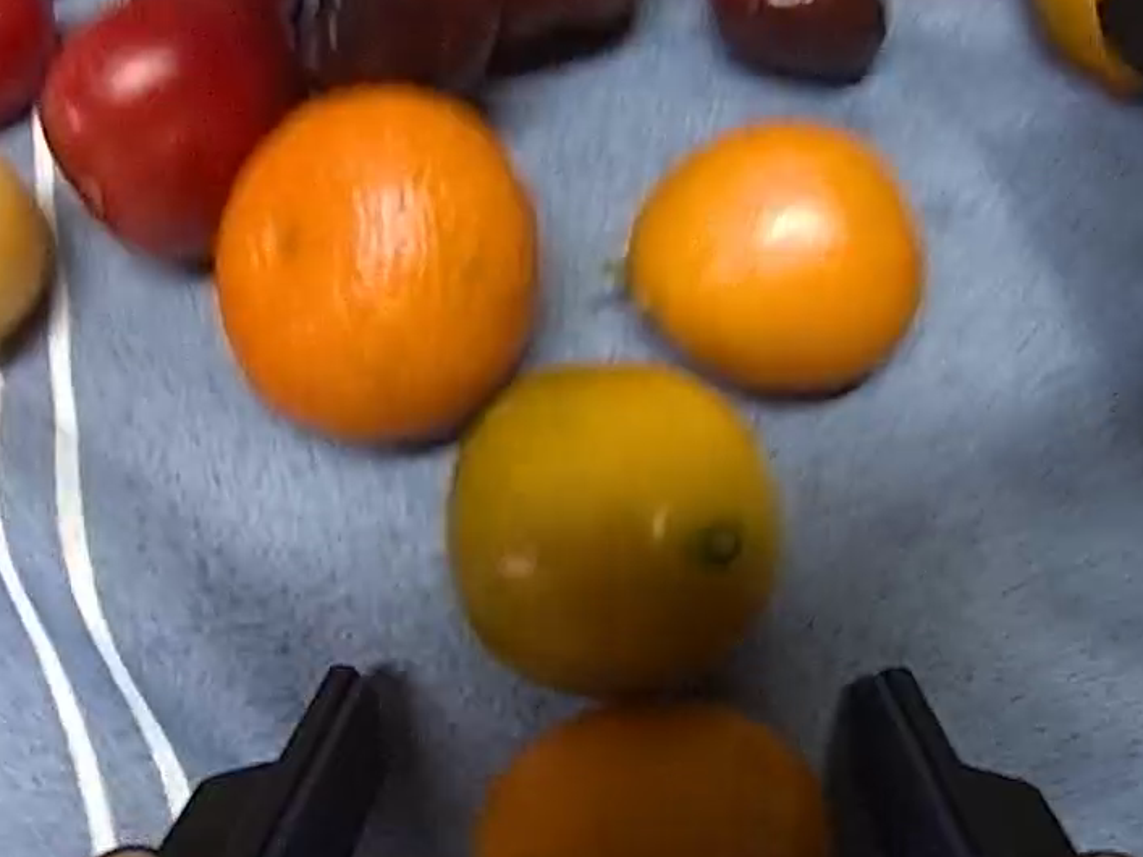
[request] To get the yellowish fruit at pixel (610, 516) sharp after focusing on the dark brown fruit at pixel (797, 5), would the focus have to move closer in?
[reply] yes
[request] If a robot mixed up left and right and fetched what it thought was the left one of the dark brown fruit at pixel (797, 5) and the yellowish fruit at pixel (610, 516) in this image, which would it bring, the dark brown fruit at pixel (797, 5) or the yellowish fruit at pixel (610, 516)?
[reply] the dark brown fruit
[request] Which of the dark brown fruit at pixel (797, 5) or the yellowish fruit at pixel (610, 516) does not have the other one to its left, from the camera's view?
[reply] the yellowish fruit
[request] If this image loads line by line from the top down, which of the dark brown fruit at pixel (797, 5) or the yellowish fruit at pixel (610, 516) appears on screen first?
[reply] the dark brown fruit
